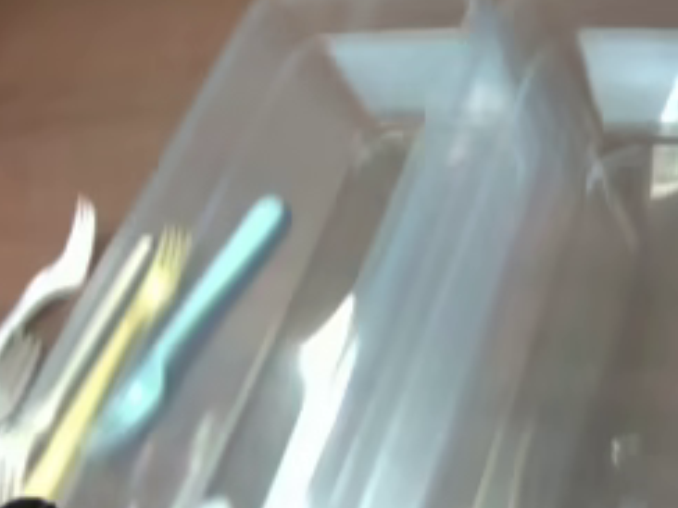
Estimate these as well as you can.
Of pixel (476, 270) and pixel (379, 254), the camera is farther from pixel (476, 270).
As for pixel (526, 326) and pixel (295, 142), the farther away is pixel (295, 142).
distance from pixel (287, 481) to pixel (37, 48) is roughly 55 centimetres
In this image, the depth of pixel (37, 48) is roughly 75 centimetres.
